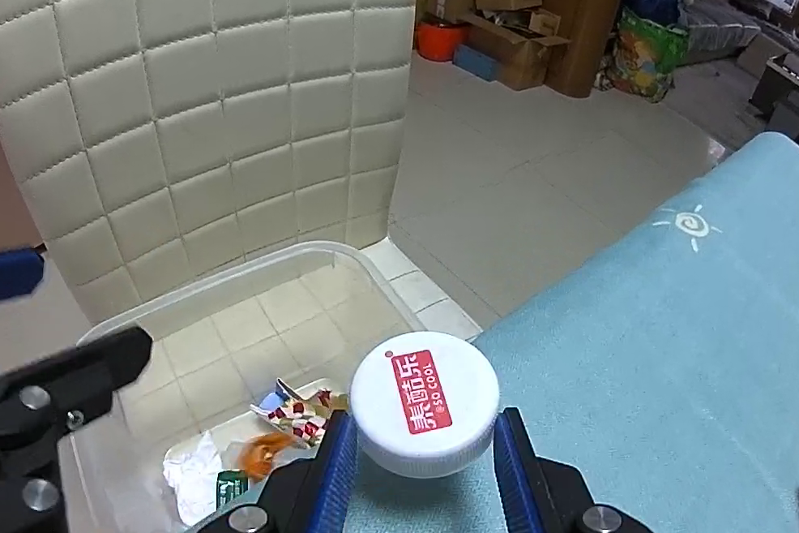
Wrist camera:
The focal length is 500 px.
To grasp the round white plastic bottle cap seen at (425, 409), the gripper must open about 4 centimeters.
The picture puts the round white plastic bottle cap seen at (425, 409) at a depth of 12 centimeters.
